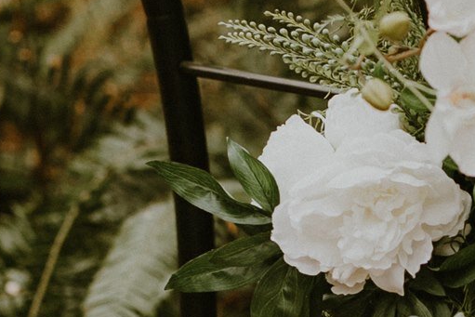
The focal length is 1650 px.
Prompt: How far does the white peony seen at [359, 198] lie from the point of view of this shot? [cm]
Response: 97.6 cm

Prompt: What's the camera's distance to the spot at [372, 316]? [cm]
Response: 104.4 cm

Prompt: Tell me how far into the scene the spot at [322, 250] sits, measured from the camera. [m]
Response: 0.996 m

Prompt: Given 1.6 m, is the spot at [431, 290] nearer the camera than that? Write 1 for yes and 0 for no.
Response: 1

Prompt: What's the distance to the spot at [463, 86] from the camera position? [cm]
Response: 94.7 cm

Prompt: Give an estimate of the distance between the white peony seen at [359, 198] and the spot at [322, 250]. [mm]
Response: 43 mm

